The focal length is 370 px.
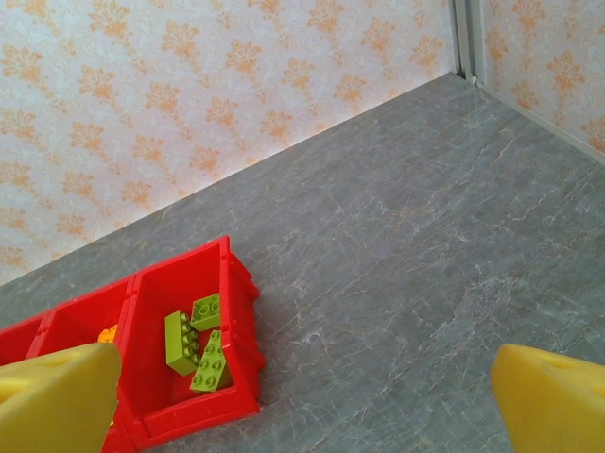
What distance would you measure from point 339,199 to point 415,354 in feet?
0.78

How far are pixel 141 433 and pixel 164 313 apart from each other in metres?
0.14

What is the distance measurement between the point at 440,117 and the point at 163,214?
0.49 m

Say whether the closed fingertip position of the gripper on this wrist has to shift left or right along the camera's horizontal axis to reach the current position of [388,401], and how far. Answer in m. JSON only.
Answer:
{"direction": "right", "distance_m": 0.069}

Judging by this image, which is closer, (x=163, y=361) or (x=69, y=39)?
(x=163, y=361)

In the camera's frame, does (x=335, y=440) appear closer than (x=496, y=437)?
No

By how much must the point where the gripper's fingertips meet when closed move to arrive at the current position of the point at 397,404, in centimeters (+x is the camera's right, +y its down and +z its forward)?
(7.5, 11.5, 21.1)

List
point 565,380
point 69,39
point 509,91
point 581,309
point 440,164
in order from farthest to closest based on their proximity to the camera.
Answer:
point 509,91 → point 69,39 → point 440,164 → point 581,309 → point 565,380

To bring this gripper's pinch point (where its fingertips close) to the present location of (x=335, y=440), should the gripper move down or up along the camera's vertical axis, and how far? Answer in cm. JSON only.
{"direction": "down", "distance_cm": 14.4}

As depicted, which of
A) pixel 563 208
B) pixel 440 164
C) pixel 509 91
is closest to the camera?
pixel 563 208

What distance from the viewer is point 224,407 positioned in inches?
12.54

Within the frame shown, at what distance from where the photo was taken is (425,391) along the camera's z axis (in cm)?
30.3

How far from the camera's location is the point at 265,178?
24.06 inches

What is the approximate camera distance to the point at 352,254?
432mm

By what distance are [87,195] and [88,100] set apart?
0.18 metres

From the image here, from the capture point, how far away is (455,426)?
278 mm

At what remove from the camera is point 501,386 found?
9.0 cm

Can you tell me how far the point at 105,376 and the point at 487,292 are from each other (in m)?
0.33

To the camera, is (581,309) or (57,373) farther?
(581,309)

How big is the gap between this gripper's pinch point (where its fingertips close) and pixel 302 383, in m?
0.28

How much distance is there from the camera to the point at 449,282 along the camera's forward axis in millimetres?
362

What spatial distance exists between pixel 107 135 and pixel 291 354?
18.78 inches

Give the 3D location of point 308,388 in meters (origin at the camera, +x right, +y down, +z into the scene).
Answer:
(0.002, 0.153, 0.342)

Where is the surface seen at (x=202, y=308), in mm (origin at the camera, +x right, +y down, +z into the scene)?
(-120, 98, 428)

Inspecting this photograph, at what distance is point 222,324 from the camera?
329 millimetres

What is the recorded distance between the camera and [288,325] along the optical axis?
39.7 cm

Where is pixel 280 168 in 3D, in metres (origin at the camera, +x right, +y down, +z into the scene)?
(-0.044, -0.092, 0.614)
